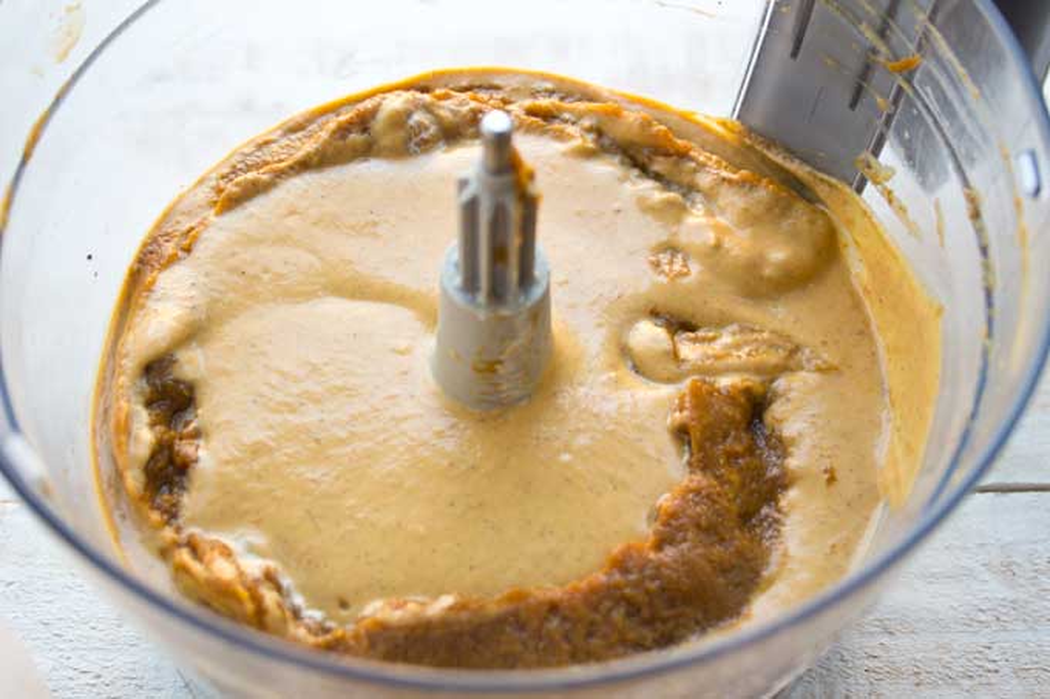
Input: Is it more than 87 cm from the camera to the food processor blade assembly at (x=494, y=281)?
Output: Nope.
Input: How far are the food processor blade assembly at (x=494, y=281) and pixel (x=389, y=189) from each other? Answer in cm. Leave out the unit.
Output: 8.6
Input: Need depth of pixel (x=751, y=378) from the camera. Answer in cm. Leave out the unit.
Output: 44.8
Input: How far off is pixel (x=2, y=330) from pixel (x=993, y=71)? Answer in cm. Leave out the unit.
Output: 23.4
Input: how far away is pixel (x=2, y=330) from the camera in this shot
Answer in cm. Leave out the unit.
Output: 43.3
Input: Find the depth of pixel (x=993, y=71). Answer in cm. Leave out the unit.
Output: 43.3
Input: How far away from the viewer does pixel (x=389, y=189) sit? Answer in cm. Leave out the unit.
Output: 48.5
